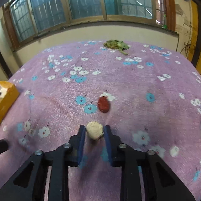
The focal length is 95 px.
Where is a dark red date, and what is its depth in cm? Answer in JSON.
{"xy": [104, 104], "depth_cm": 15.0}
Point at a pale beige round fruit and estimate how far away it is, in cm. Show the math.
Pixel: (95, 130)
Opposite edges: (93, 120), (96, 140)
Apparent span = √((96 - 93)² + (140 - 120)²) = 20 px
Physical span ≈ 2.6 cm
Distance from the camera = focal length · physical span / apparent span = 95 · 2.6 / 20 = 12.3 cm
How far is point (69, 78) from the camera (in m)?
0.235
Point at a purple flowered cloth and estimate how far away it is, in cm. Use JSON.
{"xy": [125, 80], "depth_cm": 20.1}
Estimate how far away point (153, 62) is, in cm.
24.9
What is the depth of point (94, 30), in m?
0.867
